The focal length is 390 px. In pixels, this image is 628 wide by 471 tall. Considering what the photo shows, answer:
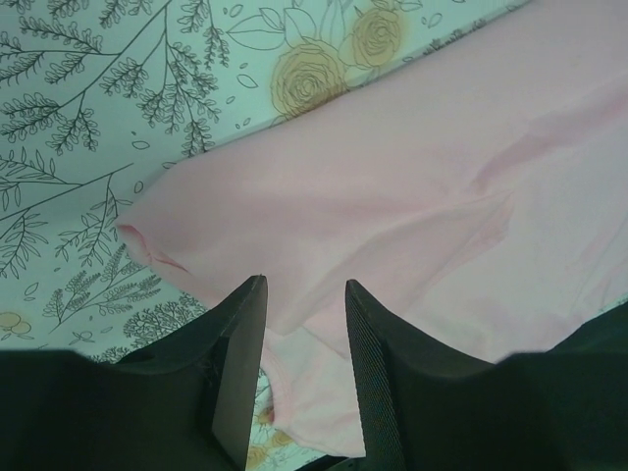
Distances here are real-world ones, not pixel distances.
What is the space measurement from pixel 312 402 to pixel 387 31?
0.901 feet

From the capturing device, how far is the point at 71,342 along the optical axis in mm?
212

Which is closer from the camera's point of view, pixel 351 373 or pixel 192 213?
pixel 192 213

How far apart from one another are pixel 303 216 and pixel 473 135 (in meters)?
0.12

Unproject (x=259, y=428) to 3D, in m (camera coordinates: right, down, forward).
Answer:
(-0.038, 0.154, 0.312)

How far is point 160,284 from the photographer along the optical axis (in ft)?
0.70

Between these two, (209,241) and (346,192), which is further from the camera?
(346,192)

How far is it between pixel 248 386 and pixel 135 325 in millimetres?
135

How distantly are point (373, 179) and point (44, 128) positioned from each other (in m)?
0.16

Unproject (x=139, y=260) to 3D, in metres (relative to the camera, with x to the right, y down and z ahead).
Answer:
(-0.086, 0.011, 0.197)

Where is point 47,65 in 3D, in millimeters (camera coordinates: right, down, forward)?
(-100, -67, 147)

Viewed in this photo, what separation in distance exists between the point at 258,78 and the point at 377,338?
0.14 metres

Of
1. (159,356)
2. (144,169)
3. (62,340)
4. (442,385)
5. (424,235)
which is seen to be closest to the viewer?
(442,385)

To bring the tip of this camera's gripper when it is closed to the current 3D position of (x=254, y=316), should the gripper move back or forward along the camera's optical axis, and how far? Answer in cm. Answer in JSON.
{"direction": "back", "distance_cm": 2.8}

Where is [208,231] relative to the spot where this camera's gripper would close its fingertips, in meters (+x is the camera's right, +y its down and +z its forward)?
(-0.048, -0.022, 0.044)

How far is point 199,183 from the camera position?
0.18 metres

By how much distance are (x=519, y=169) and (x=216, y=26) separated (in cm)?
22.0

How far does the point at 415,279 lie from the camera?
0.914 feet

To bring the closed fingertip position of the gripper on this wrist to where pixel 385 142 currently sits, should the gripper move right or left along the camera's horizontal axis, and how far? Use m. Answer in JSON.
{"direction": "right", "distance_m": 0.046}

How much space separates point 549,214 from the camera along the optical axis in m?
0.31

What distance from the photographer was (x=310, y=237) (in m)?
0.21

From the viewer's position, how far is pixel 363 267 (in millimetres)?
247

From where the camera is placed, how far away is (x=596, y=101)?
0.862ft

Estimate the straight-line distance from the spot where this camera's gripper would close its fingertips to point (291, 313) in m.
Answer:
0.07

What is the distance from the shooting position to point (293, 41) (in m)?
0.17

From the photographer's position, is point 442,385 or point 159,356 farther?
point 159,356

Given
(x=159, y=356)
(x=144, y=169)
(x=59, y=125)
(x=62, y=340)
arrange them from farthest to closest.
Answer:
(x=62, y=340) > (x=144, y=169) > (x=59, y=125) > (x=159, y=356)
